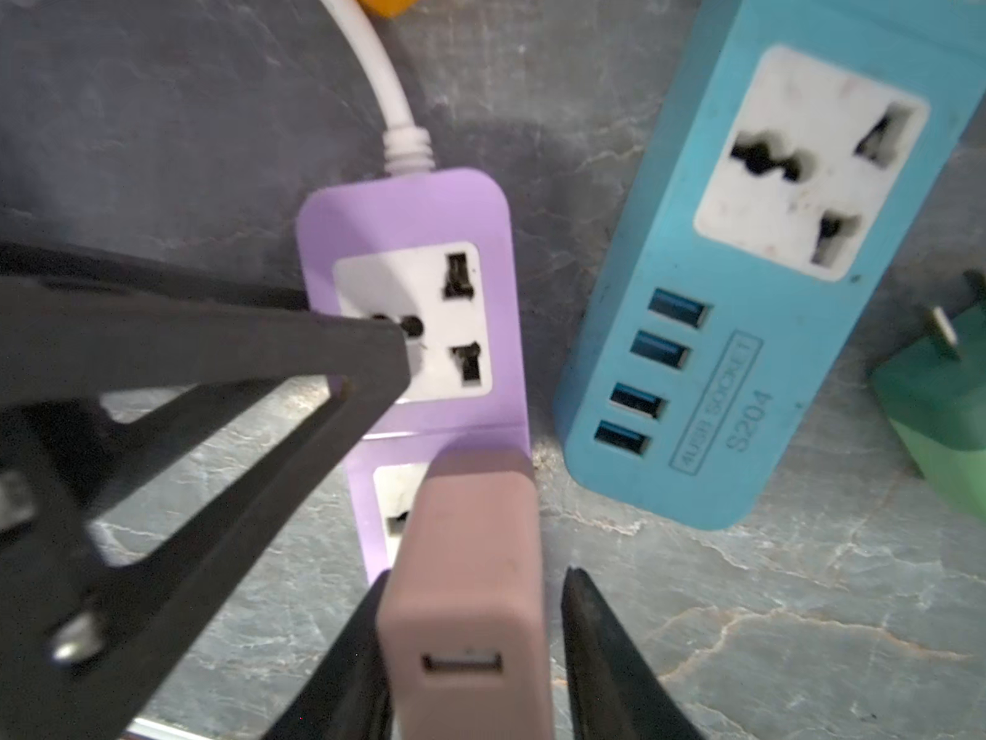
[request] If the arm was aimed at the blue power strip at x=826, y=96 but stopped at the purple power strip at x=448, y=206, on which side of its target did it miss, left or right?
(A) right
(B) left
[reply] B
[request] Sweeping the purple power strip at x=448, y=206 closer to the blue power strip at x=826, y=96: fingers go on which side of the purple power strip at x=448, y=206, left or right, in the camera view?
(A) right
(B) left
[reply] B
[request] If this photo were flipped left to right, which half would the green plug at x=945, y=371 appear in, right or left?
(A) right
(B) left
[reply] B
